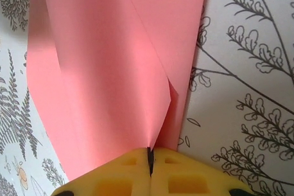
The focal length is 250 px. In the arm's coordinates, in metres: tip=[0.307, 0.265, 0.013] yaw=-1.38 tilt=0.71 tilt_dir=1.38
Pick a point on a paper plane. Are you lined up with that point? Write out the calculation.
Paper plane: pixel (113, 40)
Spot straight below the gripper: (155, 157)
Error right in the picture ≈ -0.014 m
Error up in the picture ≈ 0.044 m
Picture right, in the arm's axes = (cos(yaw), sin(yaw)) = (cos(-1.38), sin(-1.38)) = (0.190, -0.982)
Picture up, in the arm's axes = (-sin(yaw), cos(yaw)) = (0.982, 0.190)
Move = error right * picture right + error up * picture up = -0.014 * (0.190, -0.982) + 0.044 * (0.982, 0.190) = (0.041, 0.022) m
New position = tip + move = (0.307, 0.265) + (0.041, 0.022) = (0.348, 0.287) m
Length of the move = sqrt(0.041^2 + 0.022^2) = 0.047 m
Lined up (within 0.02 m)? 0.047 >= 0.02, so no
